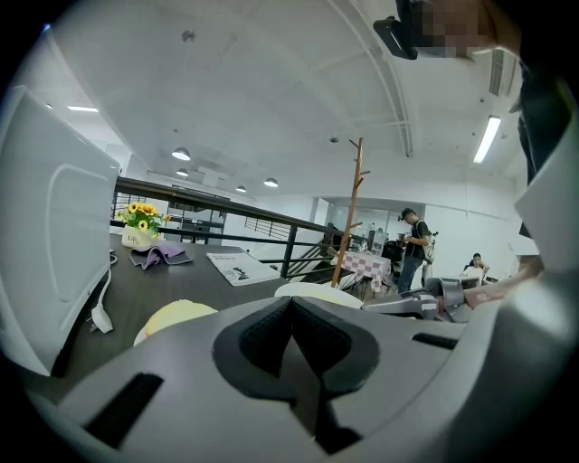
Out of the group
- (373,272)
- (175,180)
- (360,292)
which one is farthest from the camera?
(175,180)

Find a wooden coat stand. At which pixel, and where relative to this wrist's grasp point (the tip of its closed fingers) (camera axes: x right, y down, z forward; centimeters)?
(352, 212), offset (41.6, -17.9, 75.7)

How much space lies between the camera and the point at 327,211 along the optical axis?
5.15m

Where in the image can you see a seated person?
[473, 265]

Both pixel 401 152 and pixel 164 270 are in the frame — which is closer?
pixel 164 270

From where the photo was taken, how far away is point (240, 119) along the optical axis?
2.70 meters

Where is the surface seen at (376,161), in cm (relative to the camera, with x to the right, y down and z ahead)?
(244.1, -196.4, 319.6)

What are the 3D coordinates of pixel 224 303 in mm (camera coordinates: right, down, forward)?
(-142, 158, 265)

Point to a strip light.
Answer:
(487,137)

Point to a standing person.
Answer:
[415,240]

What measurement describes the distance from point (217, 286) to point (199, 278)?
0.07 metres

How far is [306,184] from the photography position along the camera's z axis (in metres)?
4.68

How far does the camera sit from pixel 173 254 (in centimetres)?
38.8

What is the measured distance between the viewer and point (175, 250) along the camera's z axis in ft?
1.33

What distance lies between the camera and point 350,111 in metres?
2.17

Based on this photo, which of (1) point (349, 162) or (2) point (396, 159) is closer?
(2) point (396, 159)

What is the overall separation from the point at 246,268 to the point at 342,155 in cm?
451.9

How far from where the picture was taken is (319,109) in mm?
2303

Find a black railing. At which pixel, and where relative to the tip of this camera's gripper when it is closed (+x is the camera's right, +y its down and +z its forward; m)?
(226, 203), offset (-0.403, -0.229, 0.701)

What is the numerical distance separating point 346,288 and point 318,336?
8.465ft

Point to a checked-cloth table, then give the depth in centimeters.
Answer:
(367, 267), 149.6 centimeters

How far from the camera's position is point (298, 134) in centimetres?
315.4

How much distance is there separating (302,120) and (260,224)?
15.779 feet
